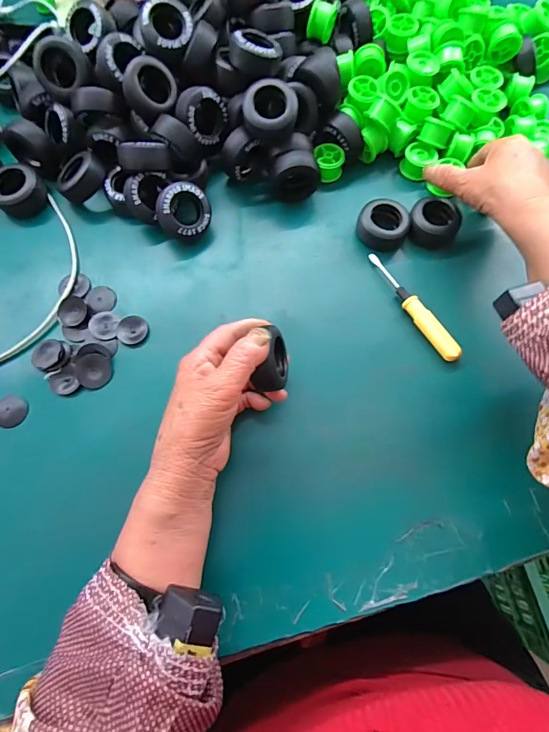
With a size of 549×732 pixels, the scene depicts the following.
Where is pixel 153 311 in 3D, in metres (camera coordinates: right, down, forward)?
(-0.111, -0.050, 0.348)

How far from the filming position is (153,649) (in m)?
0.195

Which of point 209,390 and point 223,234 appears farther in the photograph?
point 223,234

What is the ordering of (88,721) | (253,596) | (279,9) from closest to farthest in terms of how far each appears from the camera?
(88,721), (253,596), (279,9)

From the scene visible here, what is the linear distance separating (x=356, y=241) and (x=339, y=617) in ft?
1.067

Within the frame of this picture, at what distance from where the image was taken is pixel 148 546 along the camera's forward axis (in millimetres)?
231

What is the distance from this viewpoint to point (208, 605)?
0.670ft

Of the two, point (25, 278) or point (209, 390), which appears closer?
point (209, 390)

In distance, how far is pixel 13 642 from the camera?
28.0 centimetres

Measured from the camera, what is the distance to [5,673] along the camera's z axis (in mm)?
256

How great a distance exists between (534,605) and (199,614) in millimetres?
572

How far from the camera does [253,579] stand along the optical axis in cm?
28.1

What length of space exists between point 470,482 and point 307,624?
0.551ft

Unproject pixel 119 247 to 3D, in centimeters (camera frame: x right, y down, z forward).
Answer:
(-15.5, -11.8, 37.9)

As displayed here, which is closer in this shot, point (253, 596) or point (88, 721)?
point (88, 721)

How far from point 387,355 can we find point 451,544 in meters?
0.162

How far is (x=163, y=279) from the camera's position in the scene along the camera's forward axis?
1.184ft

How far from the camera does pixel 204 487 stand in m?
0.256

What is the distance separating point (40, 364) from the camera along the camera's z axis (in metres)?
0.324

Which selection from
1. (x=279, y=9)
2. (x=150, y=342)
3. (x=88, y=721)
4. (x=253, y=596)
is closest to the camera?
(x=88, y=721)

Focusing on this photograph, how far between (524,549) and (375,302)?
0.234 m

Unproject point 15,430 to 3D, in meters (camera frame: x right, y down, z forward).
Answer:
(-0.213, 0.053, 0.313)

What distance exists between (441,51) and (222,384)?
0.437 m
